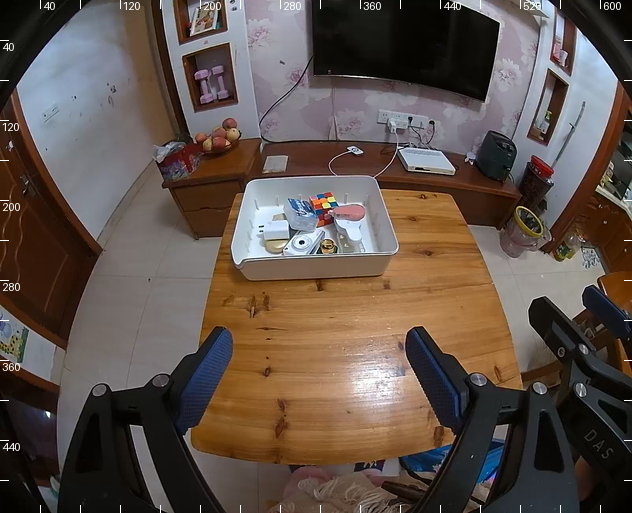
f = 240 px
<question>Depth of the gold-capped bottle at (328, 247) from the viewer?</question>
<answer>It's 0.469 m away.</answer>
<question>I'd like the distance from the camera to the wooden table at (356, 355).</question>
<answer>It's 0.389 m away.</answer>
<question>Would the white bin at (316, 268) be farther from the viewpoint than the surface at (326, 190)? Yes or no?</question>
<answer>no</answer>
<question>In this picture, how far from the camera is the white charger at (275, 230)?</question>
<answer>It's about 0.495 m away.</answer>
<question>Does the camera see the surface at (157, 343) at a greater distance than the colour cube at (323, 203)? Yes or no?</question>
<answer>yes</answer>
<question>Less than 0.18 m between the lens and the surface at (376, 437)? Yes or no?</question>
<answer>no</answer>
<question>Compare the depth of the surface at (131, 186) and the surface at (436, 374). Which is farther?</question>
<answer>I'd go with the surface at (131, 186).</answer>
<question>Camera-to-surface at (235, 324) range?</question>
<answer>Depth: 0.423 m.</answer>
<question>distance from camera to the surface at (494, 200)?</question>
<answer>I'd say 1.222 m.</answer>
